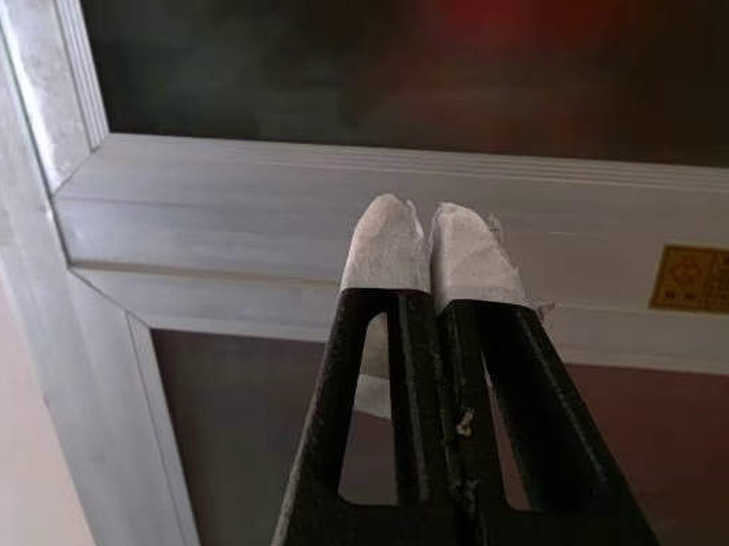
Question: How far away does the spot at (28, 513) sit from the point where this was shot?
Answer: about 950 millimeters

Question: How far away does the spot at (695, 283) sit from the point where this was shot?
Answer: about 346 millimeters

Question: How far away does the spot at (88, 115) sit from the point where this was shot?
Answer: about 355 millimeters

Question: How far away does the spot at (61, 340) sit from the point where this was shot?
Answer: about 434 millimeters

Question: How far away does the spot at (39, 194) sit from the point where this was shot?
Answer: about 379 millimeters

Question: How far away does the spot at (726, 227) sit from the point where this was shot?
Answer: about 332 millimeters

